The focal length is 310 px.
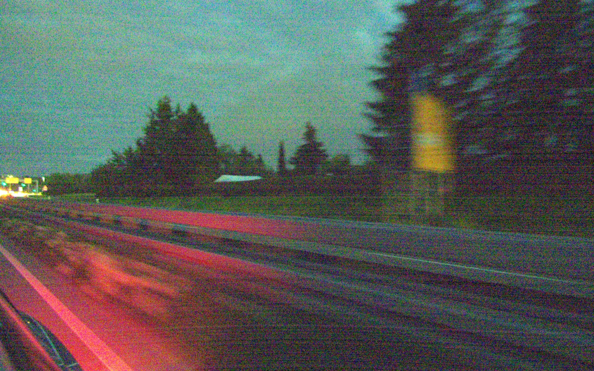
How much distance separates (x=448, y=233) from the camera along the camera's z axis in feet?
42.4

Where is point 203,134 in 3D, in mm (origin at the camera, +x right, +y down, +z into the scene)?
(-11308, -6172, 39182)

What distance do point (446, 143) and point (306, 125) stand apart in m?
30.5

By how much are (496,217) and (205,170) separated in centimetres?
3198

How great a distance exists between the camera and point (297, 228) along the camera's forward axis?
15218 mm

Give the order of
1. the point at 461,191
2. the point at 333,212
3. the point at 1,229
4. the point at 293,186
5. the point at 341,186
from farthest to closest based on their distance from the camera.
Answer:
the point at 293,186 → the point at 341,186 → the point at 461,191 → the point at 333,212 → the point at 1,229

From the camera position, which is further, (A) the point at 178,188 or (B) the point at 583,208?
(A) the point at 178,188

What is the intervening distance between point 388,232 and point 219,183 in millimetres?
28738

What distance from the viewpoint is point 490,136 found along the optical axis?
1832 centimetres

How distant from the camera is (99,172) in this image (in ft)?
197

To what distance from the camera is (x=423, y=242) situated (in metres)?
10.3

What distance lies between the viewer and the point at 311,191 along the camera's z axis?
27.4 metres

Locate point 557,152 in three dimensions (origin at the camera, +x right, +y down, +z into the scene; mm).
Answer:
(14437, -1706, 16784)

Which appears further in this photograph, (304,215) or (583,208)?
(304,215)

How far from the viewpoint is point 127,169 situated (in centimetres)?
5333

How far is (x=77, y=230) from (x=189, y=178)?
1257 inches

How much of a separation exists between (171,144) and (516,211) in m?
36.1

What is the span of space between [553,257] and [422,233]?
5.05 m

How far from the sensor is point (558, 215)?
11.8 meters

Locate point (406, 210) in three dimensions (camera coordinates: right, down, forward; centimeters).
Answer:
(572, 127, 1543)

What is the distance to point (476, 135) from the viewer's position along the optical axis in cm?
1850

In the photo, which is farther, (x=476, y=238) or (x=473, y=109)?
(x=473, y=109)

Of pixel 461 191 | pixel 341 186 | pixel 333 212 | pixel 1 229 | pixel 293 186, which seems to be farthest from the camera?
pixel 293 186
